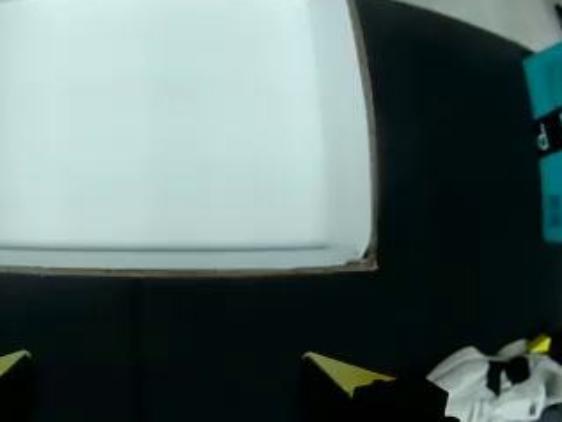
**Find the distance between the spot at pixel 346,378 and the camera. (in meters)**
Depth: 0.090 m.

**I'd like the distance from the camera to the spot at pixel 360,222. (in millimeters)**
300 mm from the camera.

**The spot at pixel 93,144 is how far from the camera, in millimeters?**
I'd estimate 317 mm.

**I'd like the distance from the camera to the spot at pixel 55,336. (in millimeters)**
Its depth is about 300 mm.

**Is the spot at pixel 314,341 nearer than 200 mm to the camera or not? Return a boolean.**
false

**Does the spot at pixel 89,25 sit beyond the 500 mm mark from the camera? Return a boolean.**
false

